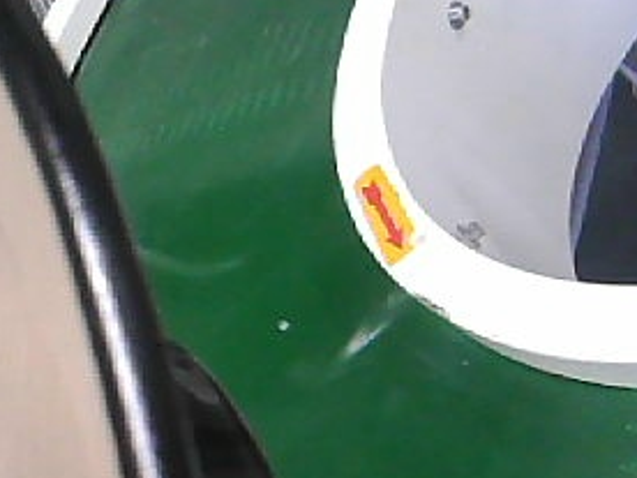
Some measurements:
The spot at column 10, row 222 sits 5.6 inches from the camera.
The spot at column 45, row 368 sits 5.9 inches from the camera.
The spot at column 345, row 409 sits 28.1 inches from the camera.
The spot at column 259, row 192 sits 36.0 inches from the camera.
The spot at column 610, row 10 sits 35.9 inches from the camera.
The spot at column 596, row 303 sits 21.3 inches from the camera.
